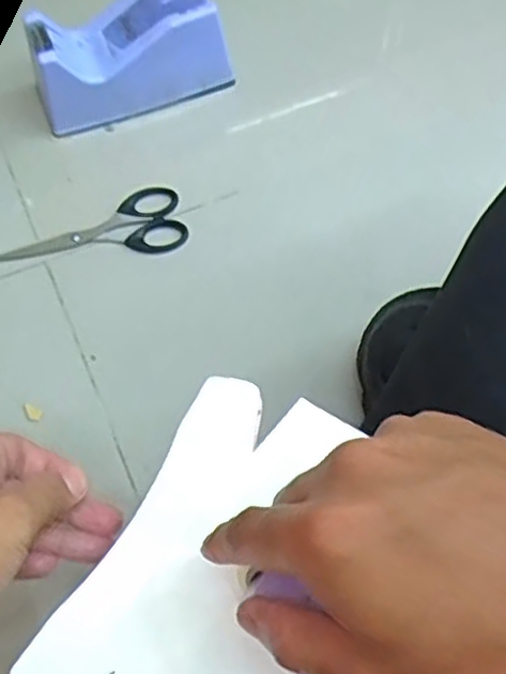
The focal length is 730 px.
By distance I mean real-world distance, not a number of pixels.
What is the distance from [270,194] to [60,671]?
419mm

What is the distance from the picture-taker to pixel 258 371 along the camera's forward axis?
558mm

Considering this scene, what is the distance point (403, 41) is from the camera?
69.3cm

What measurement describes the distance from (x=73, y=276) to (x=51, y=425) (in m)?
0.119

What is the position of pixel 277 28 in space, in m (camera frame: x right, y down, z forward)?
(0.023, -0.282, 0.686)

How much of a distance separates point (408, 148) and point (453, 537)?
50.8cm

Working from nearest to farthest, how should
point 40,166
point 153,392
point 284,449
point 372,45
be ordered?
point 284,449, point 153,392, point 40,166, point 372,45

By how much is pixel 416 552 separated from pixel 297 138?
0.509 m

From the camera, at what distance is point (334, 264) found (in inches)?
23.17

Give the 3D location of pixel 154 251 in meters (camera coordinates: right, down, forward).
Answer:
(-0.078, -0.067, 0.586)

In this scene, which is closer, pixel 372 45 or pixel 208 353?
pixel 208 353

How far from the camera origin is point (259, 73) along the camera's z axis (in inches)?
26.56

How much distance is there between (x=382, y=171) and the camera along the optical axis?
63.7 centimetres

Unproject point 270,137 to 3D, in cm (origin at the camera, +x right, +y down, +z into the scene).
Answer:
(1.5, -17.4, 65.1)

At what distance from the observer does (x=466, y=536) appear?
19.7 cm

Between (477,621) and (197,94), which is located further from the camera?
(197,94)

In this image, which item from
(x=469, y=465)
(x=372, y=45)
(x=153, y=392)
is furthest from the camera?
(x=372, y=45)

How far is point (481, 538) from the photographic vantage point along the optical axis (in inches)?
7.70

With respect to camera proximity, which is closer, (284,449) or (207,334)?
(284,449)

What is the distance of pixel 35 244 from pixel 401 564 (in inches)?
18.37

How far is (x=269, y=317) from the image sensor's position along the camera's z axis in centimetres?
57.2

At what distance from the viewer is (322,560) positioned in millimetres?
202

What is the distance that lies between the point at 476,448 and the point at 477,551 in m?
0.037
